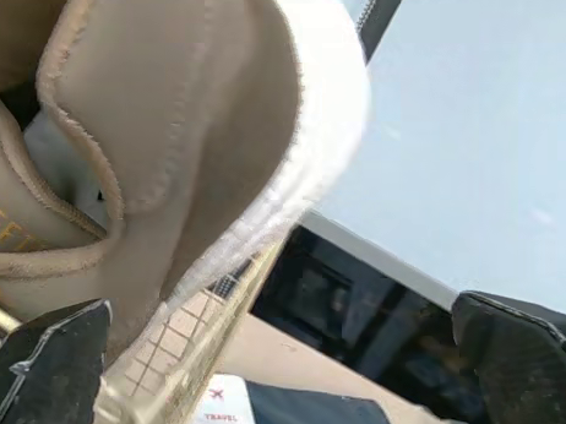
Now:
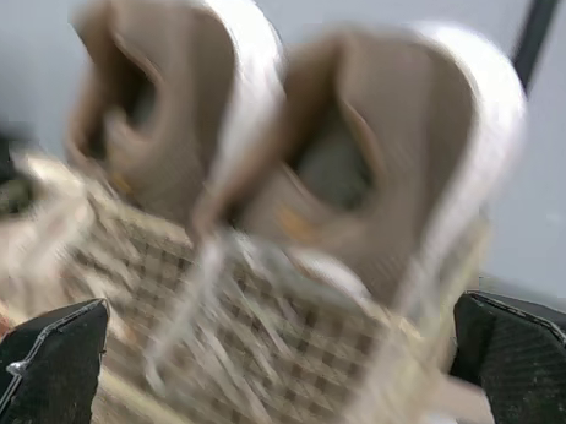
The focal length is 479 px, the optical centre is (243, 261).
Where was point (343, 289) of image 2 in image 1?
hidden
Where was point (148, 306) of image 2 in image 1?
out of view
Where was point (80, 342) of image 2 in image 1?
on the gripper
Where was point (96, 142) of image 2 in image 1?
out of view
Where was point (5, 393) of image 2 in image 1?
on the gripper
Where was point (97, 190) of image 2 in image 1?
out of view
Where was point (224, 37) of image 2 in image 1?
out of view
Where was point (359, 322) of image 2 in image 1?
hidden
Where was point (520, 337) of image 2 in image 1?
on the gripper
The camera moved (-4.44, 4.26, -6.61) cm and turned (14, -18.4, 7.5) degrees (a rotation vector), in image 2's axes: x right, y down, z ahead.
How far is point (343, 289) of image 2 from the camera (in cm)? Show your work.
Match in image 1: hidden, so can't triangulate
Estimated depth ≈ 18.7 cm
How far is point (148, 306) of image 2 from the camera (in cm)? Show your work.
Match in image 1: out of view, so can't triangulate
Estimated depth ≈ 24.9 cm
